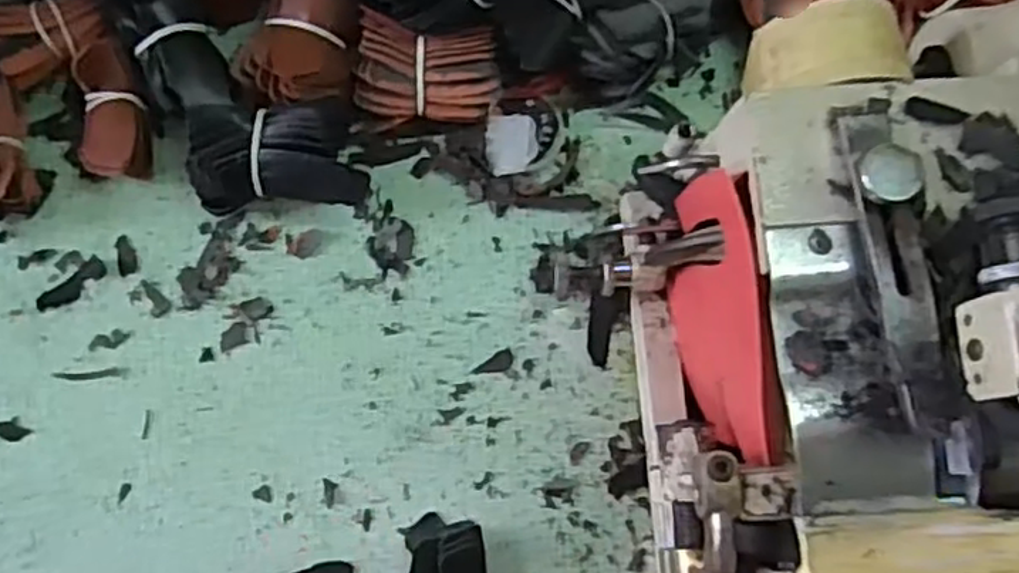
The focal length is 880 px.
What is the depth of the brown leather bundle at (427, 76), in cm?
48.4
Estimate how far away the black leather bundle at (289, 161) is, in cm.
47.8
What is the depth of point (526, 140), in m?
0.492
